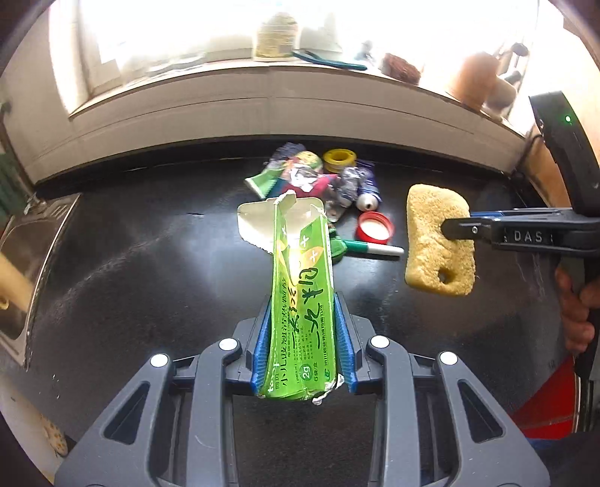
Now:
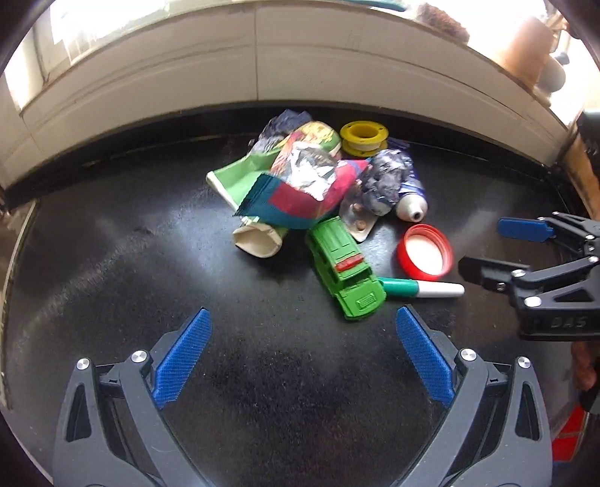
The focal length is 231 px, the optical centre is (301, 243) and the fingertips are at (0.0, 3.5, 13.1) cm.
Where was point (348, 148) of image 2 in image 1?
[328, 167]
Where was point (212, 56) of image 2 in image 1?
[236, 102]
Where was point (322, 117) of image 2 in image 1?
[312, 147]
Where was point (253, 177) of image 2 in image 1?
[271, 182]
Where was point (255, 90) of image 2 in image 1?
[267, 127]
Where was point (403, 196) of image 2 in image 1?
[360, 195]
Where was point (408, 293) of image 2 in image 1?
[361, 249]
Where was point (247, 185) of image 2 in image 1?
[268, 186]
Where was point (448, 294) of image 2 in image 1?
[390, 252]
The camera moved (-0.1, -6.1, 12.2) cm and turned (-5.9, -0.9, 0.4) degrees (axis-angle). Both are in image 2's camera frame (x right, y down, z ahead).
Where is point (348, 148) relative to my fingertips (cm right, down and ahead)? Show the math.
Match in image 1: (328, 167)
Lens distortion: small
With the camera's turn undone = (328, 167) rotated by (5.9, 0.9, -0.4) degrees = (332, 139)
Shift in x = 332 - 348 = -16 px
Pixels from centre = 332 - 301 = 31 px
Depth = (focal length · move right - pixels from centre · move ahead) / shift = (231 · (-0.1) - 31 · 12.2) / (-16) = (-23.1 - 378.2) / (-16) = -401.3 / (-16) = 25.1 cm
Right of the camera ≈ 5.5 cm
Down from the camera ≈ -11.2 cm
Offset = (right, down, depth) - fingertips = (5.5, -11.2, 25.1) - (0.0, 3.5, 13.1) = (5.5, -14.7, 12.0) cm
Would the fingertips close on that exact spot? no
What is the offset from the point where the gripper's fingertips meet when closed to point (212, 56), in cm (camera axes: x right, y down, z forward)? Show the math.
Match in image 1: (236, 102)
Lens distortion: too large to triangulate
Depth by eye ≈ 17.9 cm
Right of the camera ≈ -9.9 cm
Down from the camera ≈ -20.8 cm
Offset = (right, down, depth) - fingertips = (-9.9, -20.8, 17.9) - (0.0, 3.5, 13.1) = (-9.9, -24.3, 4.8) cm
Would the fingertips close on that exact spot? no
